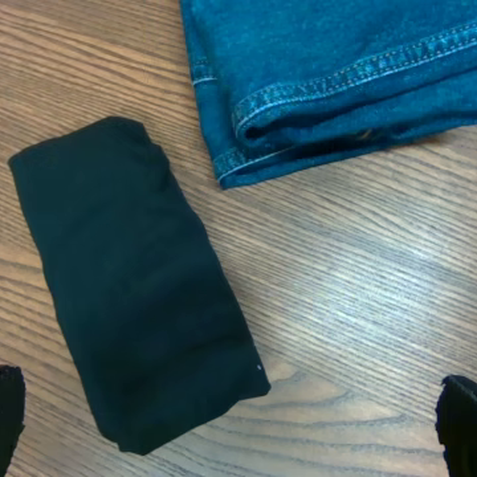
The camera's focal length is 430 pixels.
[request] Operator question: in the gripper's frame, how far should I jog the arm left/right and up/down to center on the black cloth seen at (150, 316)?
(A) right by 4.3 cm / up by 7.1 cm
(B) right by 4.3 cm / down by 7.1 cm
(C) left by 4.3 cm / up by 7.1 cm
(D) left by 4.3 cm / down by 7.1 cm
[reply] D
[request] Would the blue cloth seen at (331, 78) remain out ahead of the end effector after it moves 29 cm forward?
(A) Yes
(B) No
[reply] B
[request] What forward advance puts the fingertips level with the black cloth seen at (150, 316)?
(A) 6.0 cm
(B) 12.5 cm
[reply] B
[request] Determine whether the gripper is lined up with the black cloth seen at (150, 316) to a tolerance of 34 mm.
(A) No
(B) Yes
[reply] A
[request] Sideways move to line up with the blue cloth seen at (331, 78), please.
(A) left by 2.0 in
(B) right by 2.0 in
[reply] B
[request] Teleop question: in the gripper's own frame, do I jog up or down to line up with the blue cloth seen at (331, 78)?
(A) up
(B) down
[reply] A
